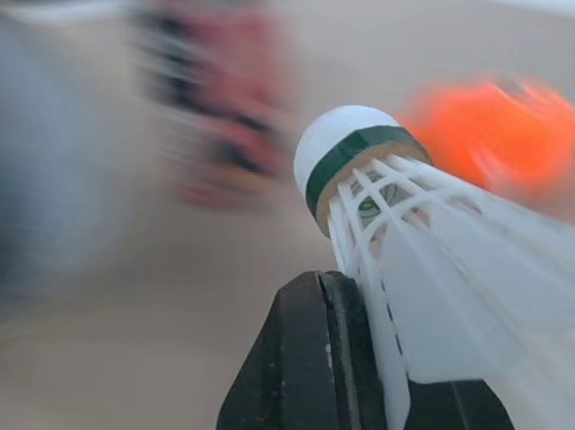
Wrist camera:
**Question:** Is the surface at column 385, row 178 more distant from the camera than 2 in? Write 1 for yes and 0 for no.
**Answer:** 1

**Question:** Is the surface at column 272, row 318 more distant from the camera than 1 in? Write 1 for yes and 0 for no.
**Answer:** 1

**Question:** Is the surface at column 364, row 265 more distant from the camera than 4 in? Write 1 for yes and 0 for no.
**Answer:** 0

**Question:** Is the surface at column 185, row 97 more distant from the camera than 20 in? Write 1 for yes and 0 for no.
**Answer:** 0

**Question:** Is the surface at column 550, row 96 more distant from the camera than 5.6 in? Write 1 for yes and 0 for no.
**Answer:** 1

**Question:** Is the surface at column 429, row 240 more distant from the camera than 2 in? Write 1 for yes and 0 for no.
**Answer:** 1

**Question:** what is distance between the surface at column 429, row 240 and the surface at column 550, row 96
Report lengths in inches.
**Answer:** 9.1

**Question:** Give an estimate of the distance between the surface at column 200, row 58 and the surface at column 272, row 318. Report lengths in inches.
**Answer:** 7.7

